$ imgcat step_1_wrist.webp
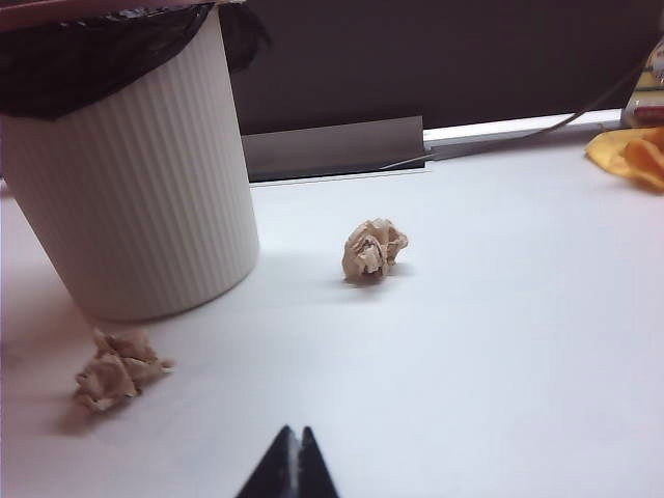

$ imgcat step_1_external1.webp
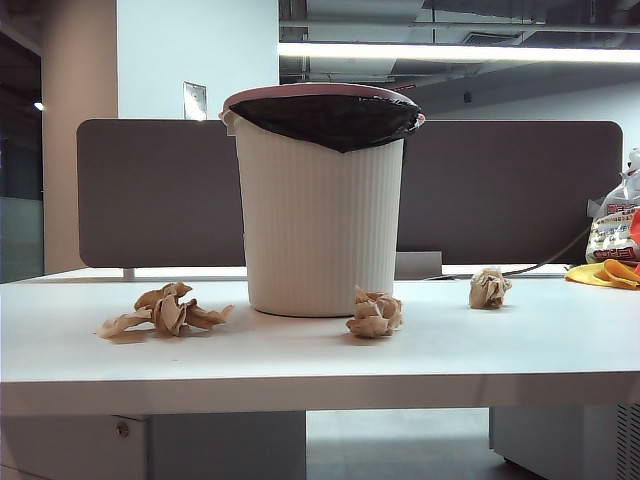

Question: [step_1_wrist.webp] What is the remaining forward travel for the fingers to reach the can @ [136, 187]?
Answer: The gripper's remaining advance to be level with the can @ [136, 187] is 271 mm.

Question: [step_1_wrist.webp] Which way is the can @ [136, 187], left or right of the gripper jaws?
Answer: Compared with the jaws, the can @ [136, 187] is off to the left.

